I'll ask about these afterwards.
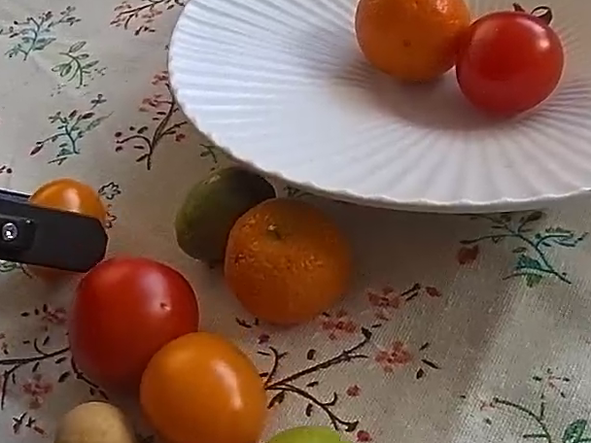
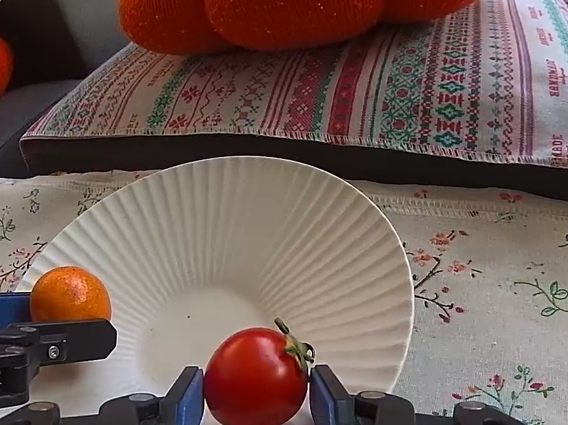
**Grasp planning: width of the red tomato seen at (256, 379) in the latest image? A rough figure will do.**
Around 3 cm across.

